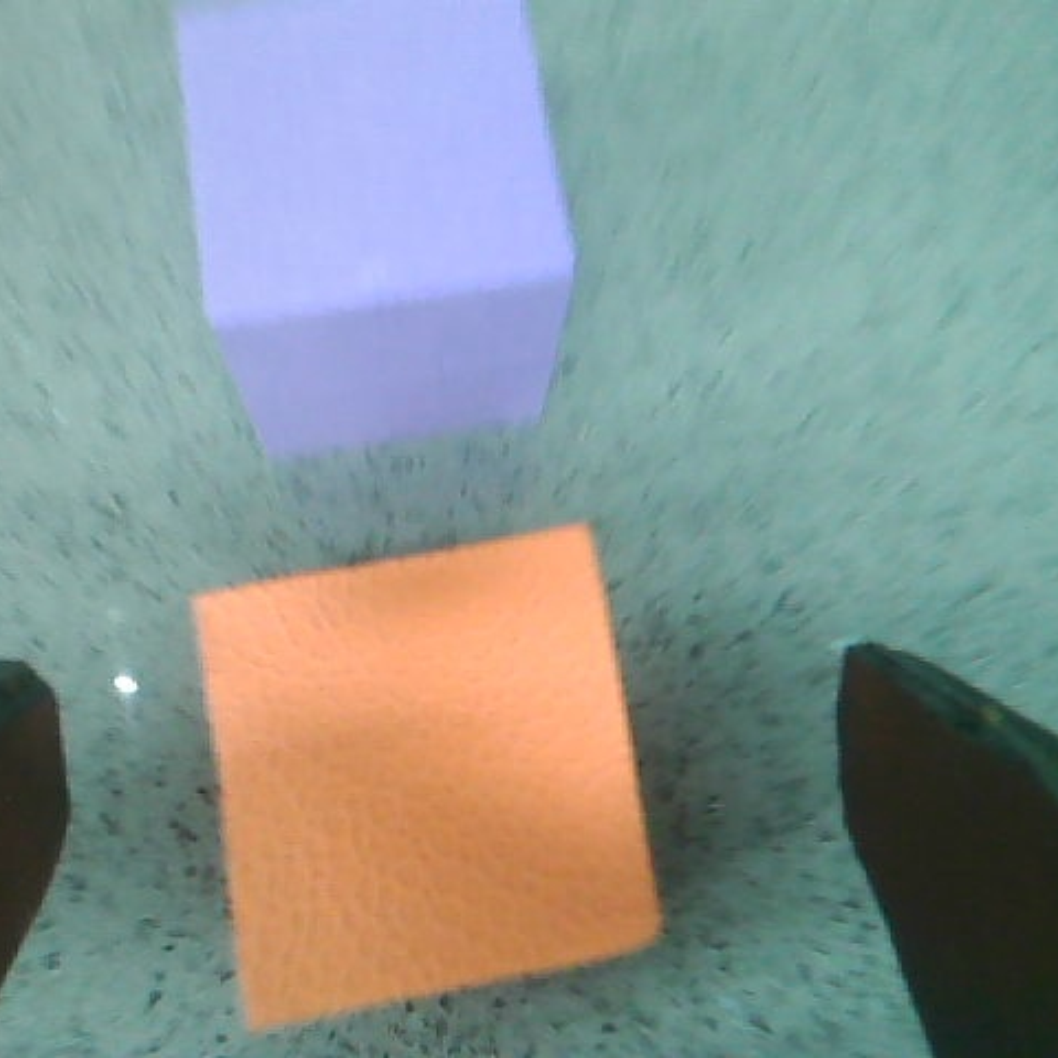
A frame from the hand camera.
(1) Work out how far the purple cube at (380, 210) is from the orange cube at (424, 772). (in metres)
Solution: 0.092 m
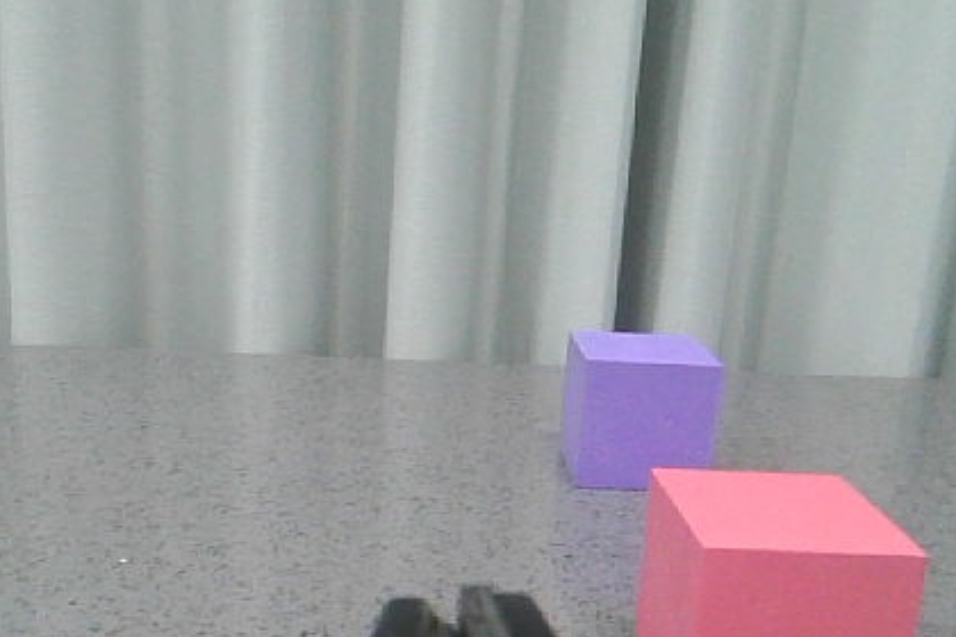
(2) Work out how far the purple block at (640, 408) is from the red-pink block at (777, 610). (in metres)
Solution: 0.205 m
